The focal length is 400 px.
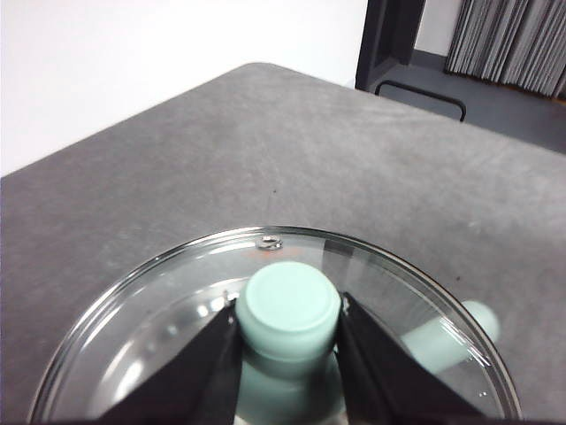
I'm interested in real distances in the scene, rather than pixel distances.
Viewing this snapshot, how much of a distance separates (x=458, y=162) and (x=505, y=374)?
0.53 m

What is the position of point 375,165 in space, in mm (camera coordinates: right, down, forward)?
(126, -71, 591)

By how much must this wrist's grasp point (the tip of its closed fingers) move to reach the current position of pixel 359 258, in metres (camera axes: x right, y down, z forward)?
(0.030, -0.010, 0.056)

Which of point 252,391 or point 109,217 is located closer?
point 252,391

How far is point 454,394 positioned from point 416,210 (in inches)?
18.45

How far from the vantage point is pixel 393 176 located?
573 mm

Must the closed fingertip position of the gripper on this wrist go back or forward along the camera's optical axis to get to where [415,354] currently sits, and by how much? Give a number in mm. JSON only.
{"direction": "forward", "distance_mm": 40}

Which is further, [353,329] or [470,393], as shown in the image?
[470,393]

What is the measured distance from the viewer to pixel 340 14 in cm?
110.5

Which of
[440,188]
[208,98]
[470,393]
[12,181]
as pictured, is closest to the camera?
[470,393]

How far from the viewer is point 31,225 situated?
44.2 cm

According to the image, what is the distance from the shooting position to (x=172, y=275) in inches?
6.49

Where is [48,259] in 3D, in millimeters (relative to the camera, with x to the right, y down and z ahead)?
(-243, 47, 407)

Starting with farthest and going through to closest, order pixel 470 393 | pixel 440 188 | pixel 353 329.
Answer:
pixel 440 188 > pixel 470 393 > pixel 353 329

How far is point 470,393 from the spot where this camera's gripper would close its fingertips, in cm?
7.6

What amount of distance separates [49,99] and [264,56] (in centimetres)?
48.1

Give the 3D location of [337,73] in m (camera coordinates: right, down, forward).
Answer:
(0.146, -0.427, 1.227)

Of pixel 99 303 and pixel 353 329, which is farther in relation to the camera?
pixel 99 303

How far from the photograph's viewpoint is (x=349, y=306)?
10.8 centimetres

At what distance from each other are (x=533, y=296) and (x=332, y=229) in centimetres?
22.3

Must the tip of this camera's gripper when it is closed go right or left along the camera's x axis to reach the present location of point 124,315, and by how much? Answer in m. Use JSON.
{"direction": "left", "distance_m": 0.064}

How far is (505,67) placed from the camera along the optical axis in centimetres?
287.5

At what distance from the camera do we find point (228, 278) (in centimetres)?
17.3

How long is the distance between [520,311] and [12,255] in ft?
1.70

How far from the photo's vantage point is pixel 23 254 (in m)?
0.41

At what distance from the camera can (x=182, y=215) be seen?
47.4 centimetres

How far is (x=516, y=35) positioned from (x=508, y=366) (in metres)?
3.04
